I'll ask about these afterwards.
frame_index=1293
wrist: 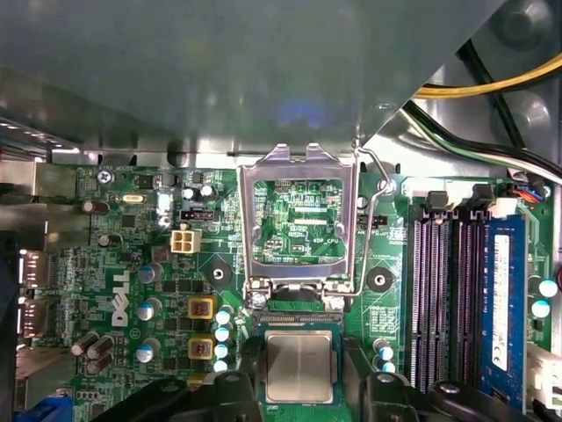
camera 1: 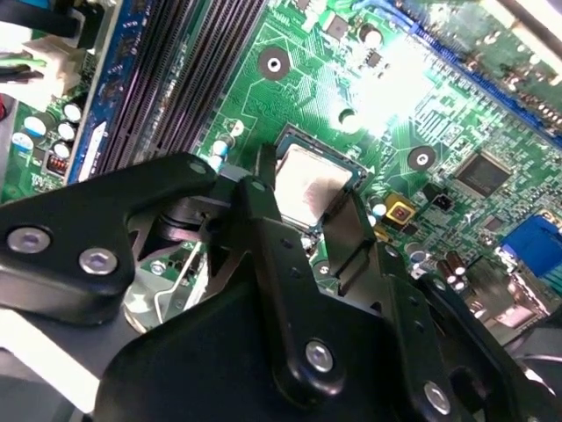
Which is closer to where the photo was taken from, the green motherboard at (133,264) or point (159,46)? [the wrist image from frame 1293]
point (159,46)
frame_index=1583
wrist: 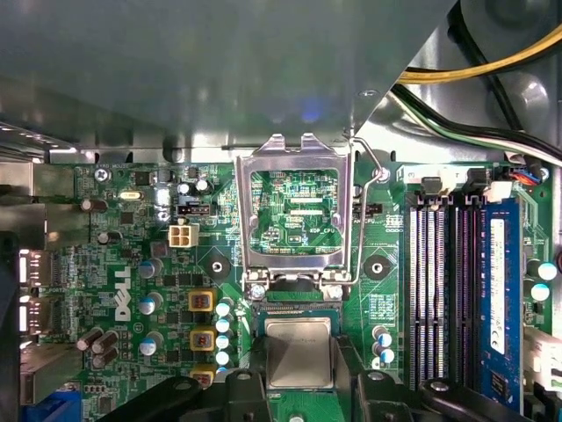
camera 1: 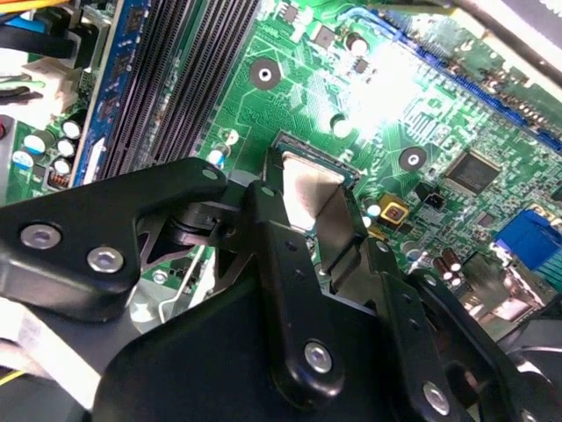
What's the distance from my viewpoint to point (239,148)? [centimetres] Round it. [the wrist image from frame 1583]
17
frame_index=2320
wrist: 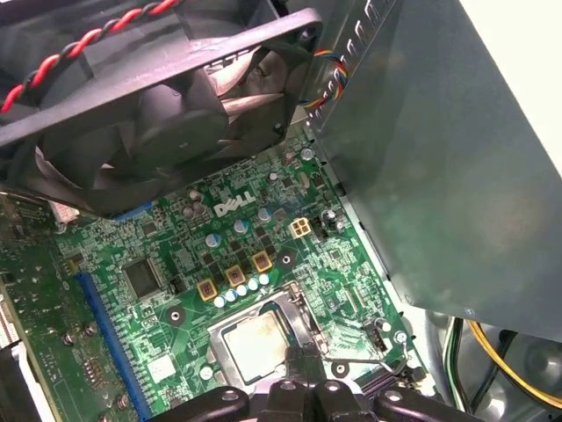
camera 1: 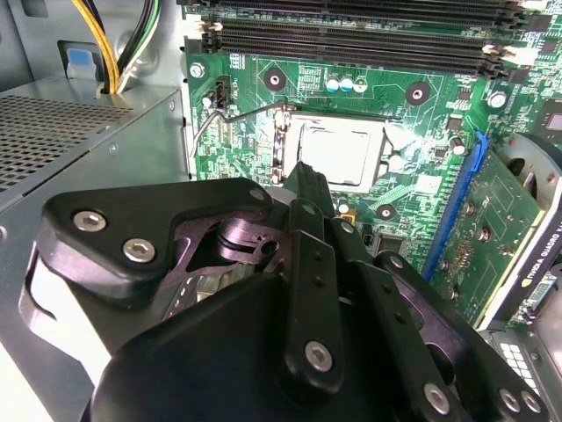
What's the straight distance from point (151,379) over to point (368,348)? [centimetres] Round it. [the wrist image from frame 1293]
10
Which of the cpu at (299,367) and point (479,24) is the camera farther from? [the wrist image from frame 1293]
cpu at (299,367)
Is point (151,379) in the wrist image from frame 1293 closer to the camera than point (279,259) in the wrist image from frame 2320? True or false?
True
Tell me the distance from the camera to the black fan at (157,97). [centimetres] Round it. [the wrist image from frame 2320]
11
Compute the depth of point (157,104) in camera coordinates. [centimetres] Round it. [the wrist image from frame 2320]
11
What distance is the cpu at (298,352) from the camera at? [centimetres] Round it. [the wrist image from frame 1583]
16
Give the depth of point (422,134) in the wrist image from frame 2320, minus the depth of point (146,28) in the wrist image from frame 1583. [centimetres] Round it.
7
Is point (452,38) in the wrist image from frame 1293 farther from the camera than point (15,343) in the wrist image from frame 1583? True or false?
False
